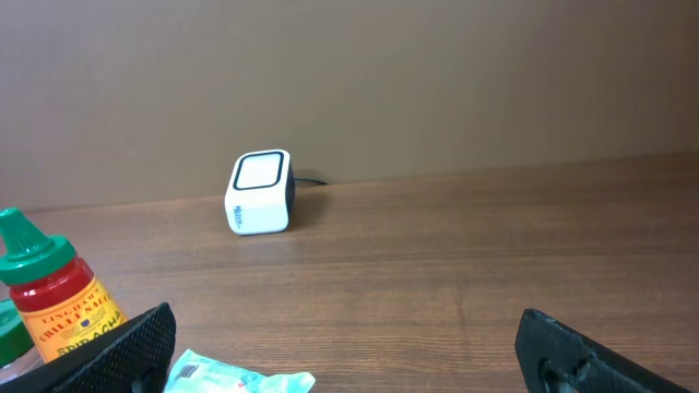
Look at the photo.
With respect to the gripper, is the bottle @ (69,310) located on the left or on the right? left
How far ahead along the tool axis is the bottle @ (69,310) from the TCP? about 4.2 inches
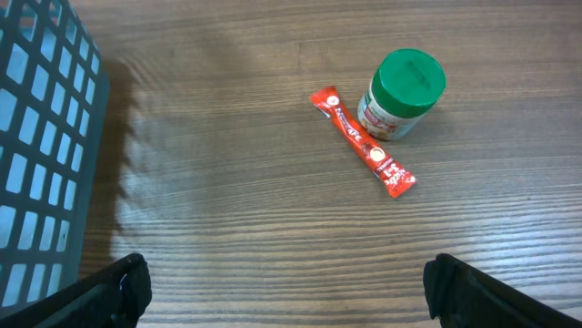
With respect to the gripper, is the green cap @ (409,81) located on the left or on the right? right
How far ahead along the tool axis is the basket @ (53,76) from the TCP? about 7.0 inches
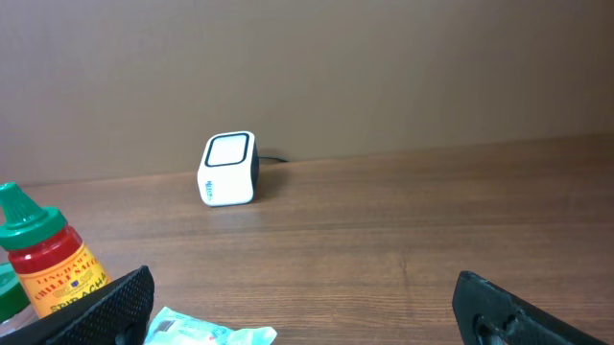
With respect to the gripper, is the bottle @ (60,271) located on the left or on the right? left
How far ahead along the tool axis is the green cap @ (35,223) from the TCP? about 4.6 inches
